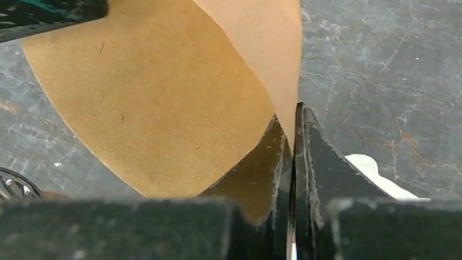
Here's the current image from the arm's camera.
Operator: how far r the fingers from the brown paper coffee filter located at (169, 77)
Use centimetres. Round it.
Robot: Around 4 cm to the brown paper coffee filter located at (169, 77).
